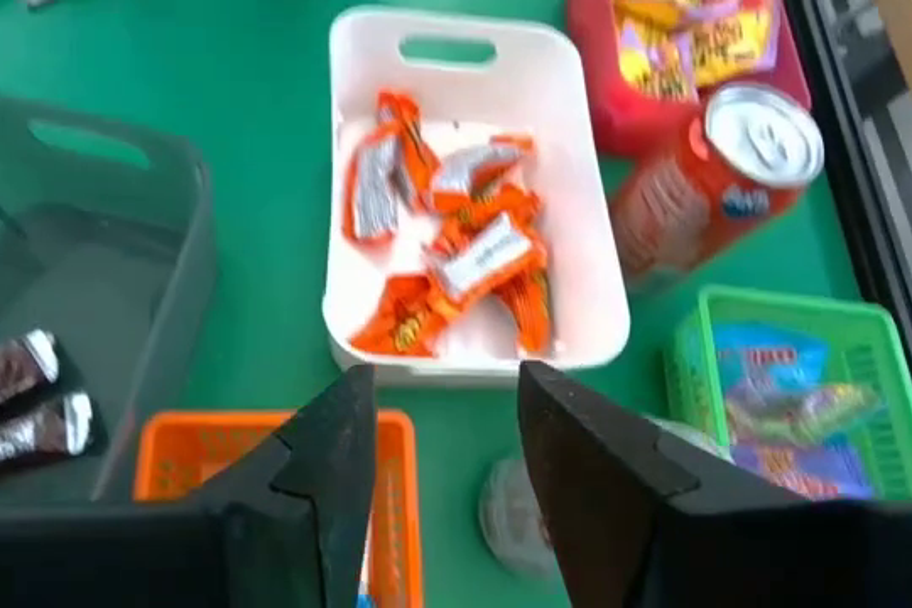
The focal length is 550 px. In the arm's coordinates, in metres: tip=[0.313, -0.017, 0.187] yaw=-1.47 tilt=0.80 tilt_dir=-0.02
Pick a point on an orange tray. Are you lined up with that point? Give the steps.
Orange tray: at (195, 441)
Spot straight below the gripper: (364, 490)
Gap right in the picture ≈ -0.079 m
Gap up in the picture ≈ 0.016 m
Picture right, in the arm's axes = (cos(yaw), sin(yaw)) = (cos(-1.47), sin(-1.47)) = (0.101, -0.995)
Picture up, in the arm's axes = (-sin(yaw), cos(yaw)) = (0.995, 0.101)
Move = gap right · picture right + gap up · picture up = -0.079 · (0.101, -0.995) + 0.016 · (0.995, 0.101) = (0.008, 0.080) m
Goal = tip + move = (0.313, -0.017) + (0.008, 0.080) = (0.321, 0.063) m
Length of the move = √(0.008² + 0.080²) = 0.080 m
Lined up (within 0.02 m)? 0.080 ≥ 0.02, so no
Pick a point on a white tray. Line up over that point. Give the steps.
White tray: at (517, 93)
Spot straight below the gripper: (364, 490)
Gap right in the picture ≈ 0.086 m
Gap up in the picture ≈ 0.228 m
Picture right, in the arm's axes = (cos(yaw), sin(yaw)) = (cos(-1.47), sin(-1.47)) = (0.101, -0.995)
Picture up, in the arm's axes = (-sin(yaw), cos(yaw)) = (0.995, 0.101)
Move = gap right · picture right + gap up · picture up = 0.086 · (0.101, -0.995) + 0.228 · (0.995, 0.101) = (0.236, -0.063) m
Goal = tip + move = (0.313, -0.017) + (0.236, -0.063) = (0.549, -0.080) m
Length of the move = √(0.236² + (-0.063)²) = 0.244 m
Lined up before the move (within 0.02 m)? 0.244 ≥ 0.02, so no
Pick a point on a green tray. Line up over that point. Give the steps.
Green tray: at (852, 326)
Spot straight below the gripper: (364, 490)
Gap right in the picture ≈ 0.264 m
Gap up in the picture ≈ 0.084 m
Picture right, in the arm's axes = (cos(yaw), sin(yaw)) = (cos(-1.47), sin(-1.47)) = (0.101, -0.995)
Picture up, in the arm's axes = (-sin(yaw), cos(yaw)) = (0.995, 0.101)
Move = gap right · picture right + gap up · picture up = 0.264 · (0.101, -0.995) + 0.084 · (0.995, 0.101) = (0.110, -0.254) m
Goal = tip + move = (0.313, -0.017) + (0.110, -0.254) = (0.423, -0.271) m
Length of the move = √(0.110² + (-0.254)²) = 0.277 m
Lined up before the move (within 0.02 m)? 0.277 ≥ 0.02, so no
